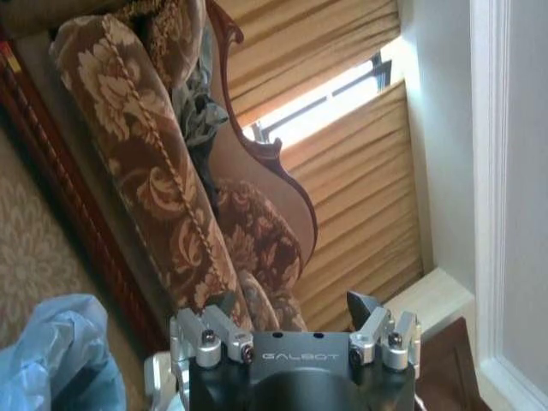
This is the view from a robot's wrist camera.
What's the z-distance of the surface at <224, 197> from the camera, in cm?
156.9 centimetres
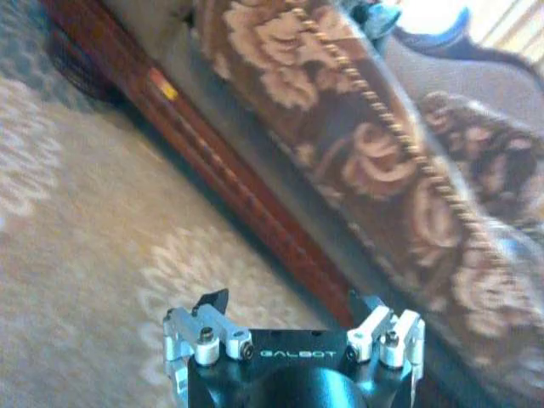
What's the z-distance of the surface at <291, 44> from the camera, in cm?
47.8 centimetres
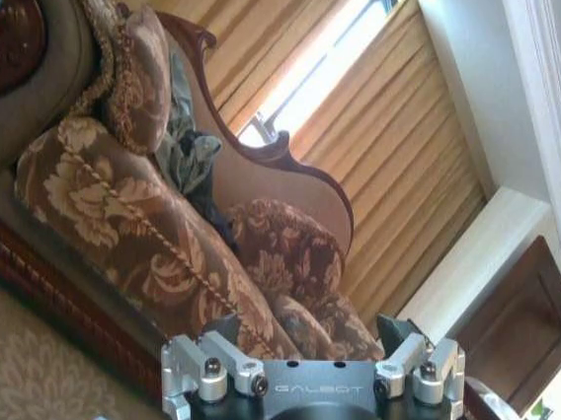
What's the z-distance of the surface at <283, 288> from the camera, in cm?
174.1 centimetres
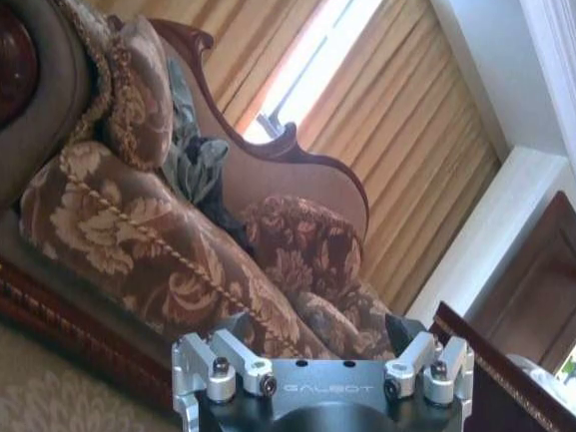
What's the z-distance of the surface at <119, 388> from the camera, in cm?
102.2 centimetres
